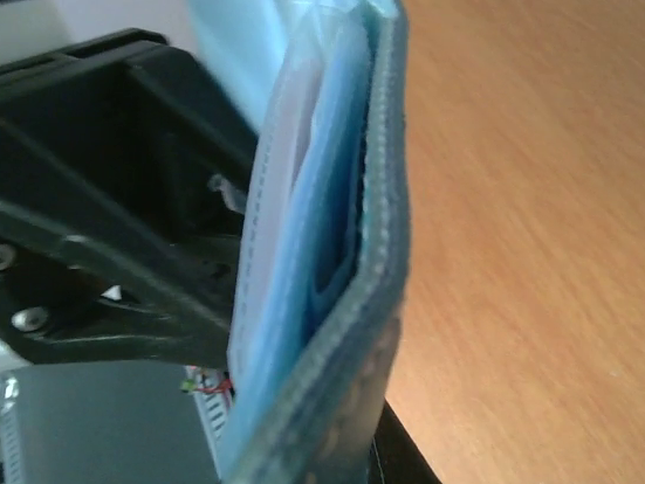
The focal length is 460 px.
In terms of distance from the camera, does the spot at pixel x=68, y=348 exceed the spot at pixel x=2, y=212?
yes
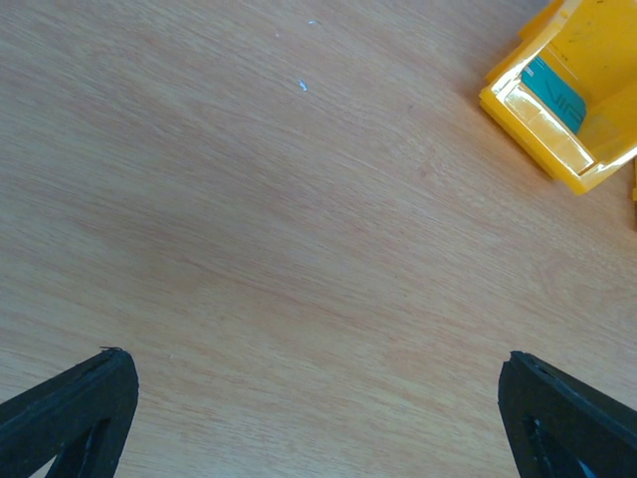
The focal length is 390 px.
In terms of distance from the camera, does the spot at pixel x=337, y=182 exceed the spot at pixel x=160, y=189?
yes
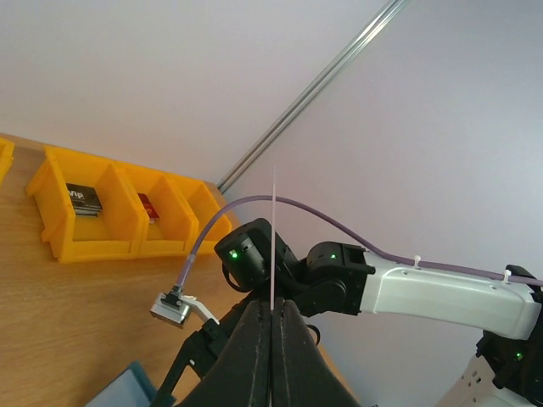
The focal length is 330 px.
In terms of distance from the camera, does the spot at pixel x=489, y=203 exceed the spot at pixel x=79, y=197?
yes
